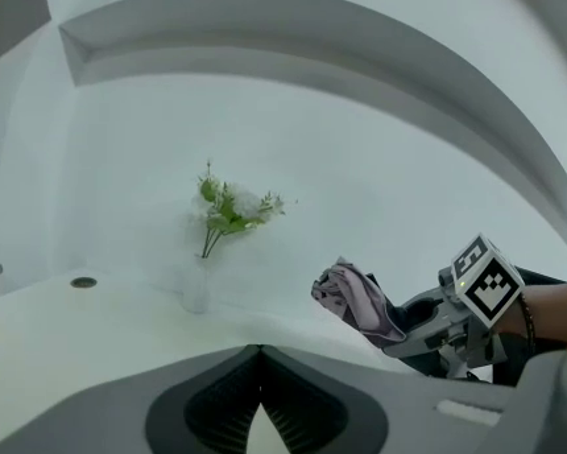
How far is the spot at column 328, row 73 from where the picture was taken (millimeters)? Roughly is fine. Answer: about 452 mm
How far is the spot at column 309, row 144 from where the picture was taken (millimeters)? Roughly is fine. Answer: about 457 mm
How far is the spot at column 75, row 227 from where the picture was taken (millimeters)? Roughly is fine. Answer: about 404 mm
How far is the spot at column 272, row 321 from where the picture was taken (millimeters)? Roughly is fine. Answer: about 434 mm
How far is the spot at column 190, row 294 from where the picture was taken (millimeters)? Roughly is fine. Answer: about 383 mm
